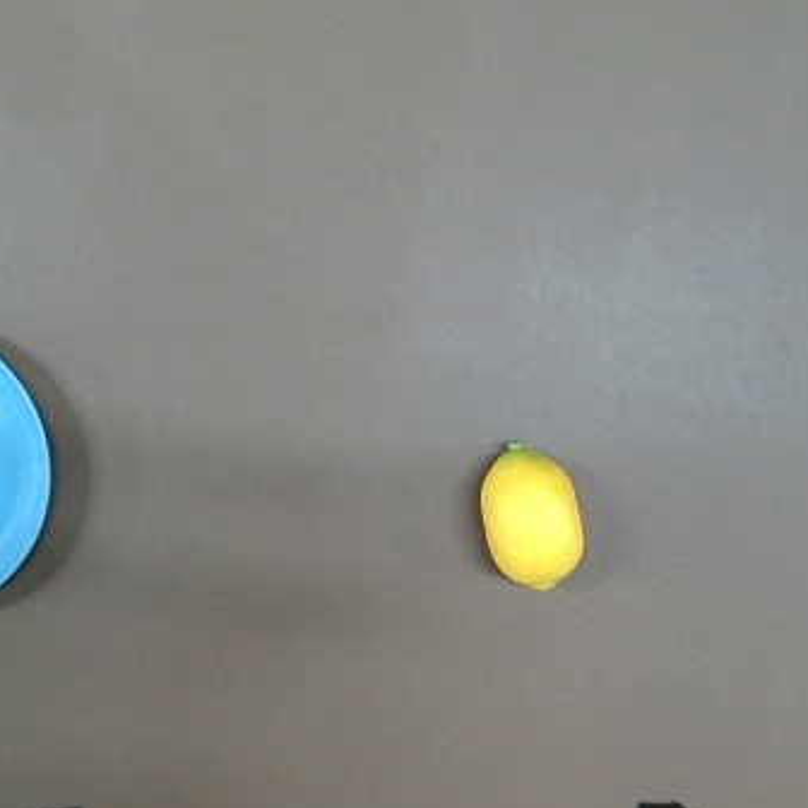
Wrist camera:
| grip width for the lemon | 6 cm |
| max dimension of the lemon | 9 cm |
